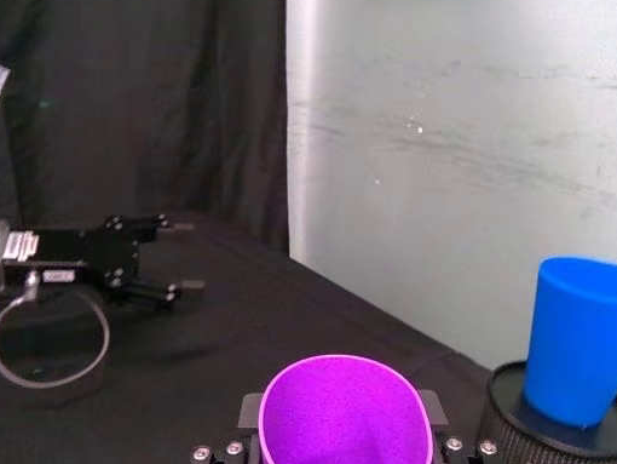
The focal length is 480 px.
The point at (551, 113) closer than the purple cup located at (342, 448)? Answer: No.
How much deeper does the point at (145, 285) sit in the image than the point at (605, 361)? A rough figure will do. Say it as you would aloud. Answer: Fourteen centimetres.
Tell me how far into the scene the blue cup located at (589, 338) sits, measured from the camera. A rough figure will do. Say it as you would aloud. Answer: Twenty-four centimetres.
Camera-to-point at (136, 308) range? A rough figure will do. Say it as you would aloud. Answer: Fifty-four centimetres.
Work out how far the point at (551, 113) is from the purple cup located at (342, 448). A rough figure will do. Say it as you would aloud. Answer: Sixty-six centimetres.
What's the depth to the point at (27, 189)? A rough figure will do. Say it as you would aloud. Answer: Eighty-one centimetres.
